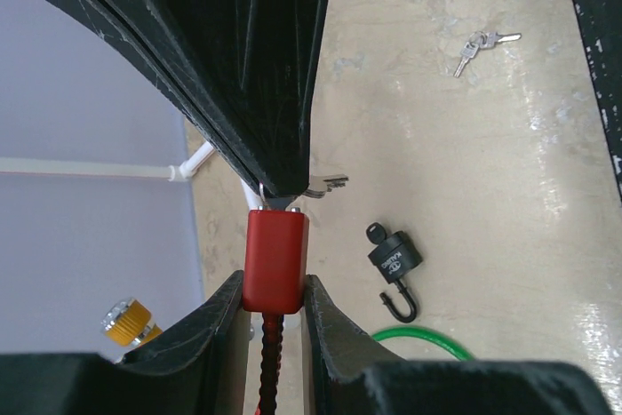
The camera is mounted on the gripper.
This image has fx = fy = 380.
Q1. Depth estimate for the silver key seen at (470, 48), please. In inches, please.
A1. Roughly 17.4 inches from the viewpoint.

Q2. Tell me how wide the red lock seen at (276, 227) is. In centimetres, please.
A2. Somewhere near 1.7 centimetres.

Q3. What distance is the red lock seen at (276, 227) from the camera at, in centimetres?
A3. Roughly 11.1 centimetres.

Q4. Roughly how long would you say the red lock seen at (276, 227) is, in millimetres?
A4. About 30 millimetres, I think.

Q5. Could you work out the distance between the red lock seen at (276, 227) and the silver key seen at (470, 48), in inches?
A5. 17.3 inches or so.

